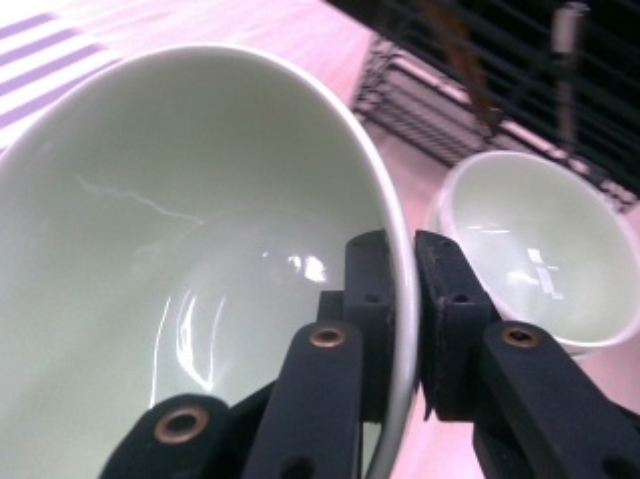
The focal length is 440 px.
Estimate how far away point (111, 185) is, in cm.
15.2
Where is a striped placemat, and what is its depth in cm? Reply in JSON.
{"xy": [5, 73], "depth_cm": 28.6}
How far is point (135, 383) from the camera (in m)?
0.162
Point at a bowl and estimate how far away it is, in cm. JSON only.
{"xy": [550, 245], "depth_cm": 28.4}
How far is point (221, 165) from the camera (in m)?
0.163
